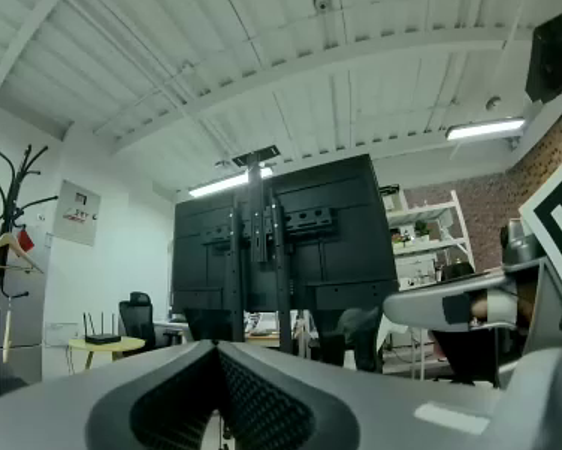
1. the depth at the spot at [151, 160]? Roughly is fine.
It's 267 cm away.
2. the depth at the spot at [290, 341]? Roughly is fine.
It's 83 cm away.
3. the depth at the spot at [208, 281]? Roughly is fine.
It's 114 cm away.
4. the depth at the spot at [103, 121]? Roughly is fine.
It's 182 cm away.
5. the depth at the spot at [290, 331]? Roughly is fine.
It's 84 cm away.
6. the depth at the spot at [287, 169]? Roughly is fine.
It's 330 cm away.
